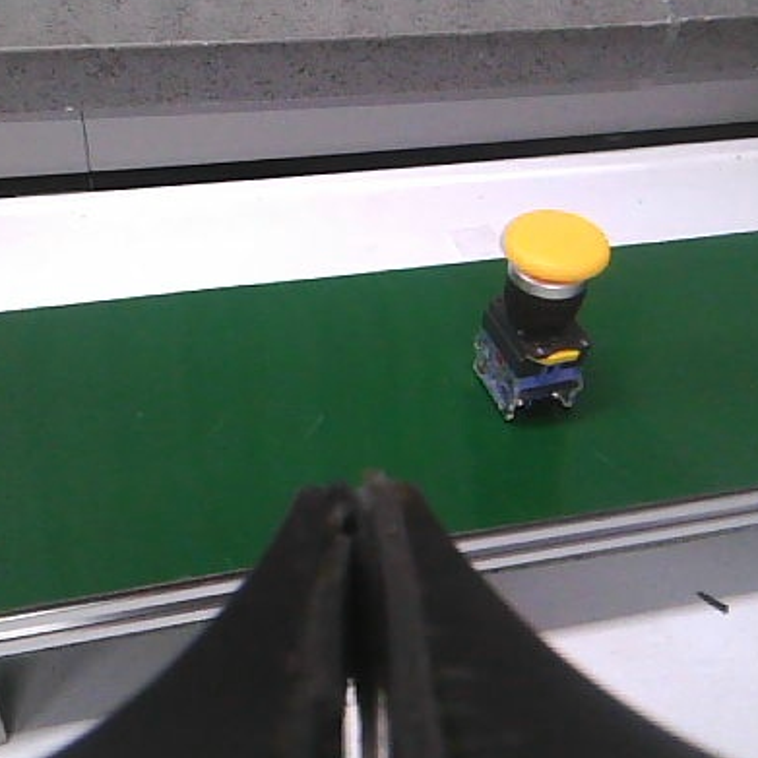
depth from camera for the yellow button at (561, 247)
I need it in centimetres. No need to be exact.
33 centimetres

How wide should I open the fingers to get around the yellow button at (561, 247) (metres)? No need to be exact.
0.04 metres

